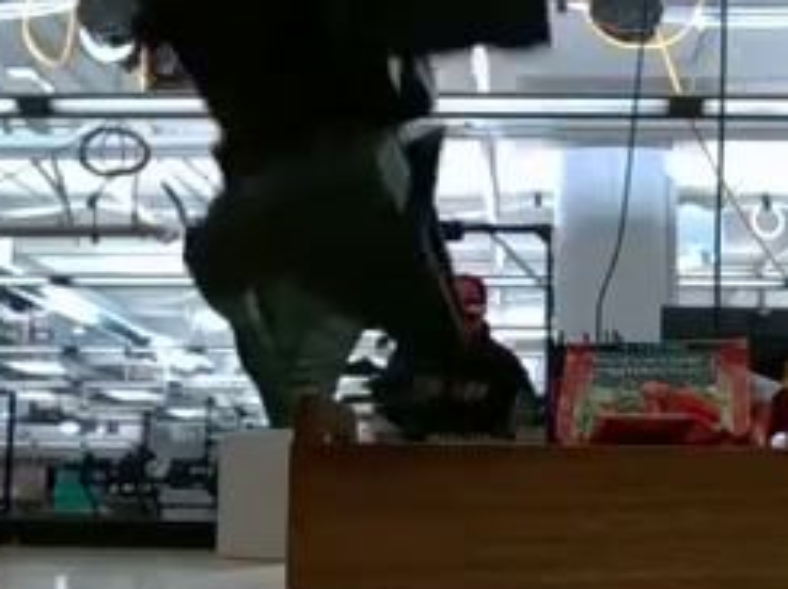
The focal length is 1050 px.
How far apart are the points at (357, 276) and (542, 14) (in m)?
0.10
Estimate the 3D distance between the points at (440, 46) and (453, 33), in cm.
0.5
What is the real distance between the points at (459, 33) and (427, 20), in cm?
1.0
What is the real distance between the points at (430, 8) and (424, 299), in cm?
8.8
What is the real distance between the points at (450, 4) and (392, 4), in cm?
1.6
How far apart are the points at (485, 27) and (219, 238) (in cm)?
10.2
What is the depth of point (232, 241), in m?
0.25
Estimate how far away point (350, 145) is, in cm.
24.3
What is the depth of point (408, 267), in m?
0.33
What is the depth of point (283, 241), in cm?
25.0
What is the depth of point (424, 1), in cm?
29.1
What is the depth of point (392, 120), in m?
0.27
